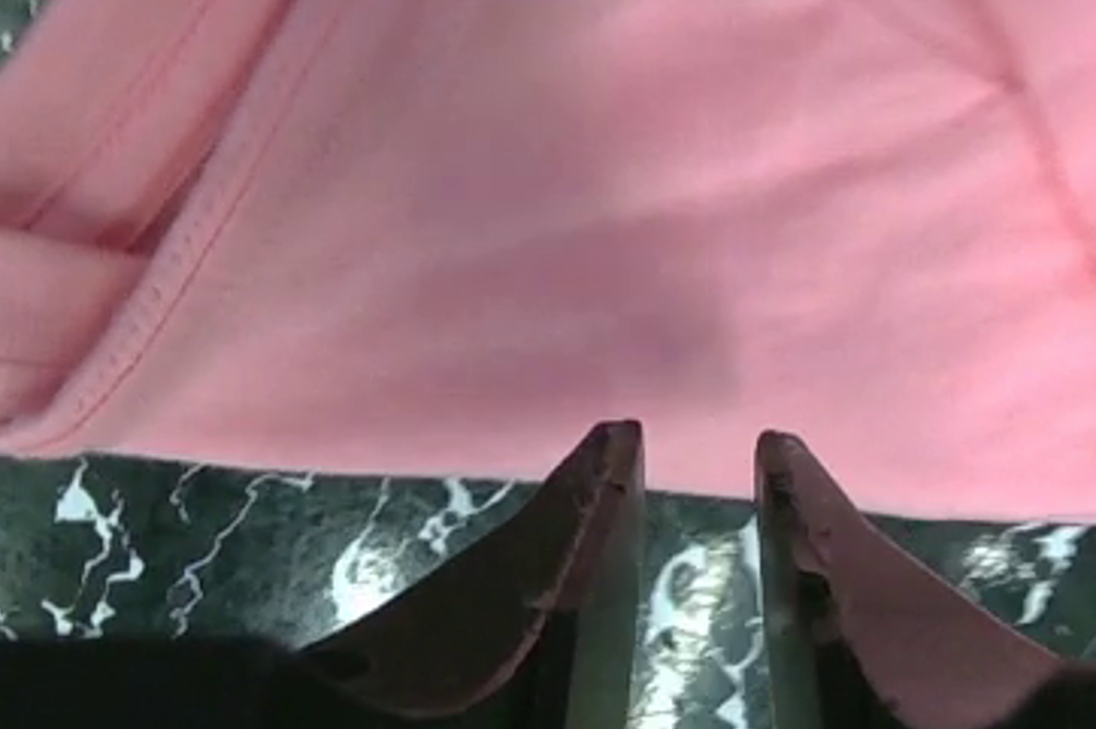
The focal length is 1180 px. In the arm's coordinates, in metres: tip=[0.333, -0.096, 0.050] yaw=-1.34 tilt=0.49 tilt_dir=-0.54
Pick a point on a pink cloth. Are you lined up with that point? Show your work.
Pink cloth: pixel (1049, 40)
Going straight down, the gripper lands at: (629, 345)
Error right in the image ≈ 0.064 m
Error up in the image ≈ 0.039 m
Image right, in the arm's axes = (cos(yaw), sin(yaw)) = (cos(-1.34), sin(-1.34)) = (0.229, -0.973)
Image up, in the arm's axes = (-sin(yaw), cos(yaw)) = (0.973, 0.229)
Move = error right · image right + error up · image up = 0.064 · (0.229, -0.973) + 0.039 · (0.973, 0.229) = (0.053, -0.053) m
Goal = tip + move = (0.333, -0.096) + (0.053, -0.053) = (0.386, -0.149) m
Length of the move = √(0.053² + (-0.053)²) = 0.075 m
Lined up (within 0.02 m)? 0.075 ≥ 0.02, so no
